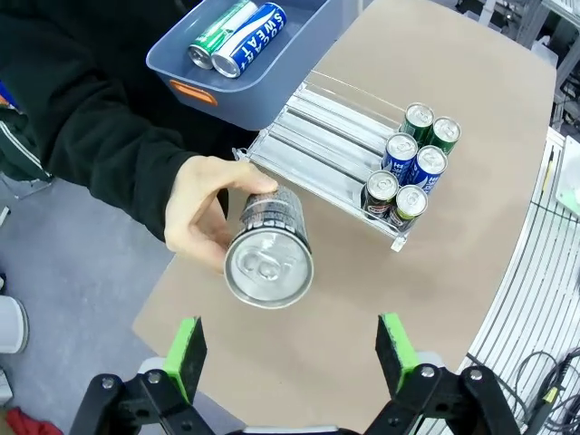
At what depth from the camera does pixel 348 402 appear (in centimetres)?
52.5

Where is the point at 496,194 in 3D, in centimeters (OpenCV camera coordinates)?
(43.4, -5.4, 59.5)

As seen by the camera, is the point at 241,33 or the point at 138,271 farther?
the point at 138,271

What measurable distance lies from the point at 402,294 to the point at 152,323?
503 millimetres

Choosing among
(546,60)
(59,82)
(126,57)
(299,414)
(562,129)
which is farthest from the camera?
(562,129)

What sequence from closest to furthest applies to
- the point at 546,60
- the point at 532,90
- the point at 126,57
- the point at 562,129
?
the point at 126,57
the point at 532,90
the point at 546,60
the point at 562,129

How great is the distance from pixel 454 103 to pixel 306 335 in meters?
0.61

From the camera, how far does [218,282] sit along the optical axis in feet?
2.04

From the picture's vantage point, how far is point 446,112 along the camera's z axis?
661 mm

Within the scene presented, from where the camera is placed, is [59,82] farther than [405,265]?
No

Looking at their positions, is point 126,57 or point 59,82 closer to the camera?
point 59,82

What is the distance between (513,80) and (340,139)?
52.7cm

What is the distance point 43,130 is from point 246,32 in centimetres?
33.4

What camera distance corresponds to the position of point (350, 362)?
547mm

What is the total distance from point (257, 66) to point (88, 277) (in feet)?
5.69

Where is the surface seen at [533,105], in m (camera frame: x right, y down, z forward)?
(0.627, -0.296, 0.641)

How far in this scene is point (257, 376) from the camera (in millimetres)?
560

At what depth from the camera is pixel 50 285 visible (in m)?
1.64

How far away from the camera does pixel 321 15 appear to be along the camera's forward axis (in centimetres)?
38.6

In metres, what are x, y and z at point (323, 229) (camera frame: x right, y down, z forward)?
(0.063, 0.019, 0.624)

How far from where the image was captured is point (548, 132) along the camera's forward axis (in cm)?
75.5

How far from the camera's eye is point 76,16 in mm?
359

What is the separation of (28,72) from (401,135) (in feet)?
1.99
